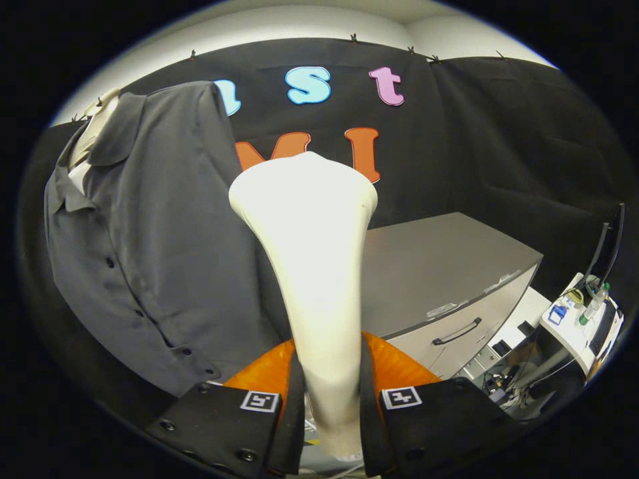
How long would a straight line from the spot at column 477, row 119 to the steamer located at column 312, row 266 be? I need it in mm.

Approximately 1225 mm.

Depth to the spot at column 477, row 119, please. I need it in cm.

Approximately 67.9 cm.

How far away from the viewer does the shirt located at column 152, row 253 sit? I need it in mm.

Approximately 204 mm.

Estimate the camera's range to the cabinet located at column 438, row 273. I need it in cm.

Approximately 32.2 cm.

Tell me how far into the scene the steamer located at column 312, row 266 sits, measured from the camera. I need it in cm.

Approximately 10.5 cm.

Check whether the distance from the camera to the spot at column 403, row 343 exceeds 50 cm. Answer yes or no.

No.

